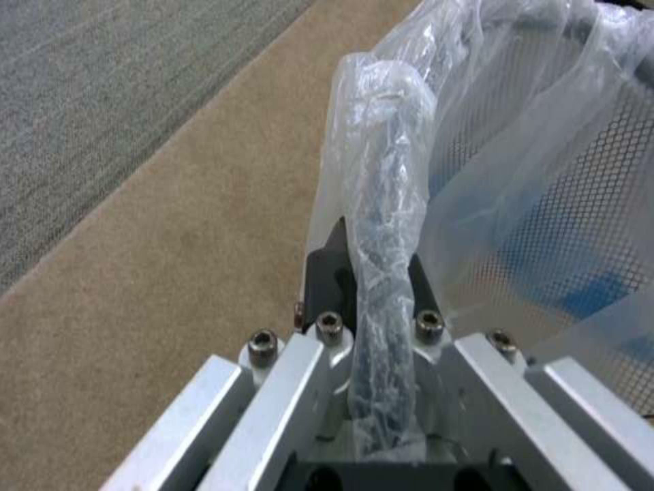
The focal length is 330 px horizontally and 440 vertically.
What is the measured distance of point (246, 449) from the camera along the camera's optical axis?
2.49 inches

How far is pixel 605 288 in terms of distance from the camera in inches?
7.63

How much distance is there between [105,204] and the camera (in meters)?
0.435

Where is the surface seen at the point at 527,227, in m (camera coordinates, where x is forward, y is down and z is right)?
(0.204, -0.009, 0.122)

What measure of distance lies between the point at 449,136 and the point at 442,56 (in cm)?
5.0

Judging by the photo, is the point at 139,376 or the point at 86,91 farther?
the point at 86,91

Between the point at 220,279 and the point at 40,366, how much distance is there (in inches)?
7.66

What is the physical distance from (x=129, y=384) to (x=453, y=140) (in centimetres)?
36.7

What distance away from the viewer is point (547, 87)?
163 millimetres

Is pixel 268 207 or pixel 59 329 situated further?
pixel 268 207

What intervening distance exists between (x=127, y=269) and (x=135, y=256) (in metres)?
0.015

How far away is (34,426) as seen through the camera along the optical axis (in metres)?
0.319

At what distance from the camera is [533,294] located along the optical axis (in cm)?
21.9

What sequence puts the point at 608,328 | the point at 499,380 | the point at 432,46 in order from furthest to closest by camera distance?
the point at 608,328 > the point at 432,46 > the point at 499,380

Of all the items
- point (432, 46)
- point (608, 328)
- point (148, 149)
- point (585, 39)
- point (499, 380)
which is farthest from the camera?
point (148, 149)

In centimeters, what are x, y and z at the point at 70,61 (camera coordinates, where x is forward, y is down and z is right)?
(53.3, -22.9, -42.5)

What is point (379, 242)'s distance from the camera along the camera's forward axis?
0.103 meters

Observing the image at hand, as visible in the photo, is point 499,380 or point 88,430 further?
point 88,430

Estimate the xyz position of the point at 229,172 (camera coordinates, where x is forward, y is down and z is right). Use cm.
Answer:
(50.5, -8.6, -15.3)

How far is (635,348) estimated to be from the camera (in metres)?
0.189

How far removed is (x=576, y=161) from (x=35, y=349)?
0.492m

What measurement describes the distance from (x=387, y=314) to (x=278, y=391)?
1.42 inches

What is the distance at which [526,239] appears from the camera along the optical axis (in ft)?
0.680
